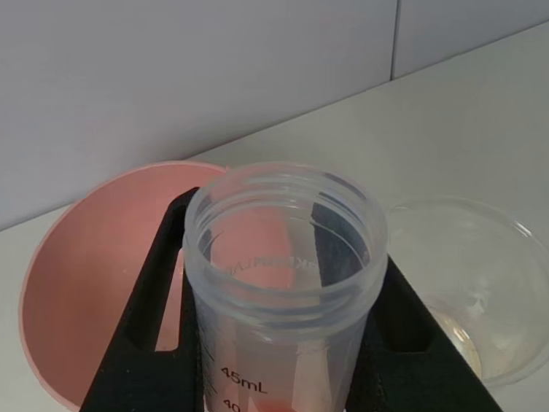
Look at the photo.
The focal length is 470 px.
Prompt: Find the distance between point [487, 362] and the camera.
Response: around 27 cm

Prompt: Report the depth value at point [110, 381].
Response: around 7 cm

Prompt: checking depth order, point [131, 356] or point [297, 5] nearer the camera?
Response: point [131, 356]

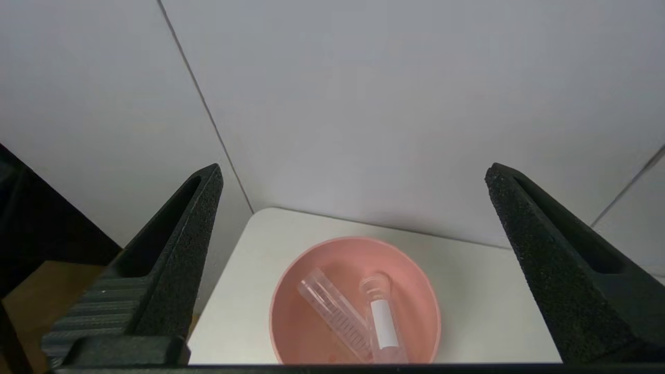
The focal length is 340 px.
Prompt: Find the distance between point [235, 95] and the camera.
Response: around 32 cm

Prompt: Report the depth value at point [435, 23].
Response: around 22 cm

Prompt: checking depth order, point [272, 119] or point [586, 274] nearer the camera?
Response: point [586, 274]

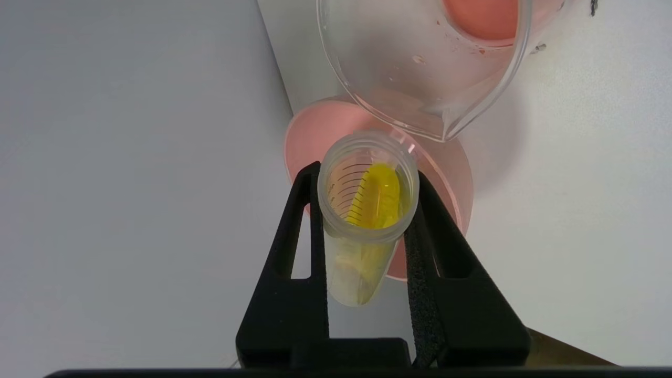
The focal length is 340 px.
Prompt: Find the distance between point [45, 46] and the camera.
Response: around 20 cm

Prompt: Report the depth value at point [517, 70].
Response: around 20 cm

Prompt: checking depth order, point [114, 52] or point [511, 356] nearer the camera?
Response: point [511, 356]

